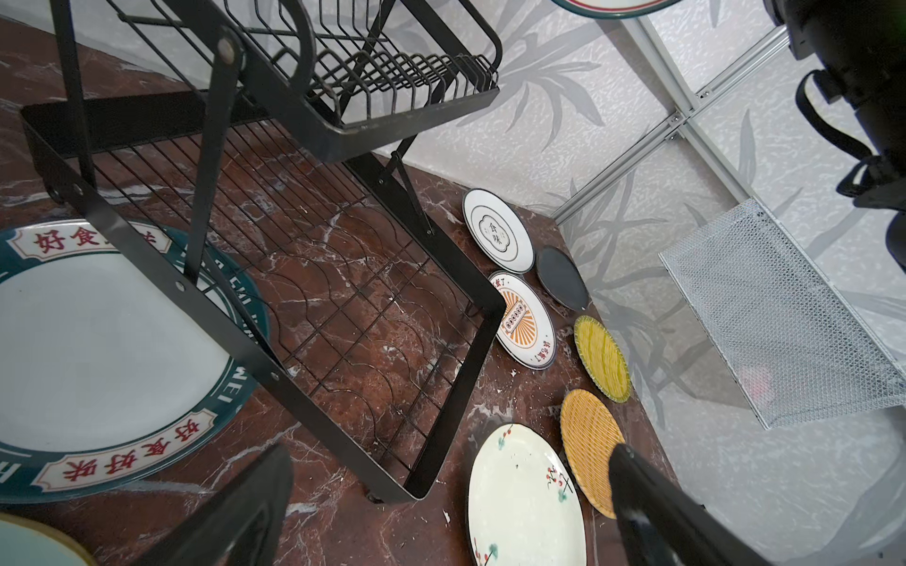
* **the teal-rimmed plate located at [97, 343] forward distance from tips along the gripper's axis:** 13.3 cm
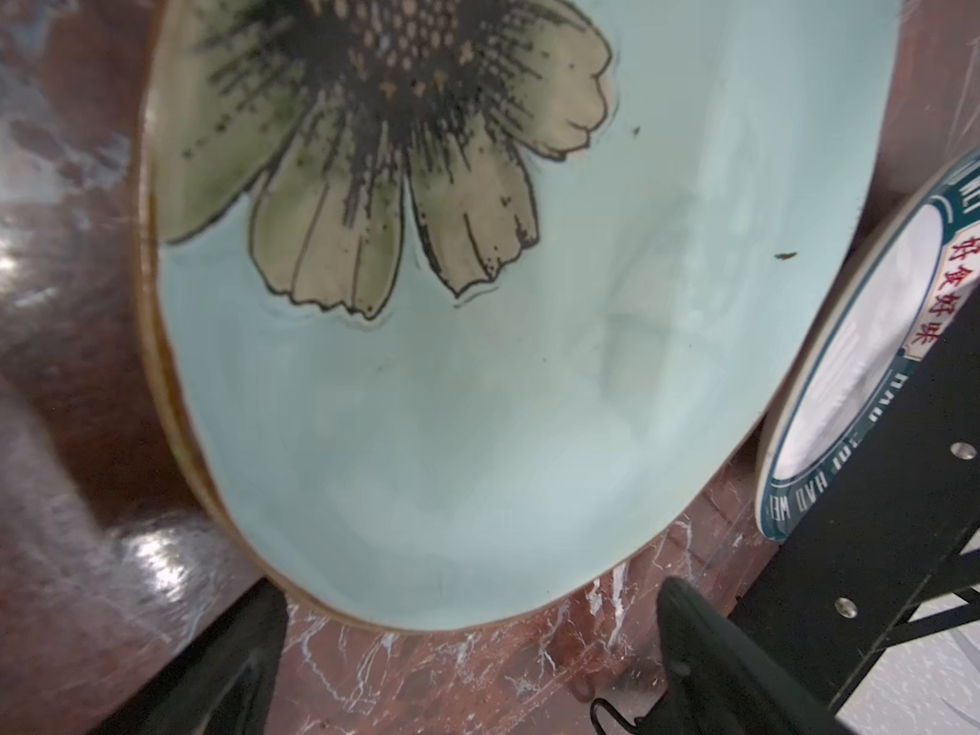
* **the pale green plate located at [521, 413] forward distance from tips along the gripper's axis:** 4.0 cm
